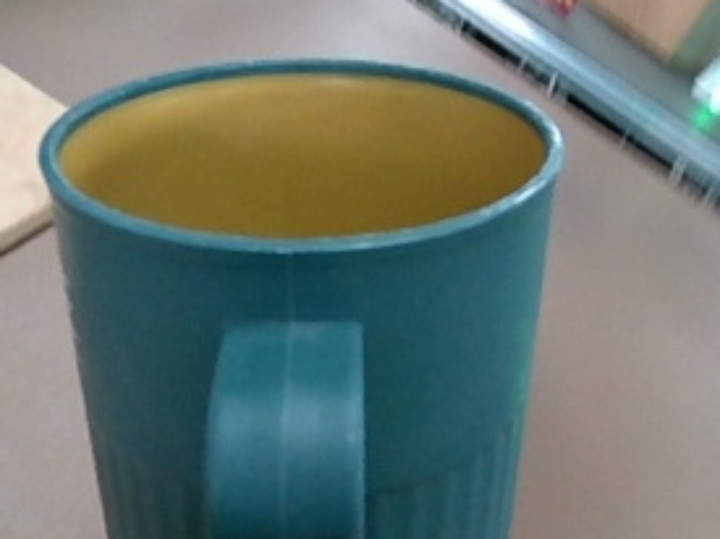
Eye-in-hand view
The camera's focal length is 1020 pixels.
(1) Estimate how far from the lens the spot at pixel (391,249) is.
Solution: 125 millimeters.
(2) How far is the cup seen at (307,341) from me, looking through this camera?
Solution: 125 millimeters.
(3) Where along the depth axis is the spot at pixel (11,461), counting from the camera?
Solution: 368 millimeters.
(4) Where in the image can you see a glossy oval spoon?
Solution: Not in the image.
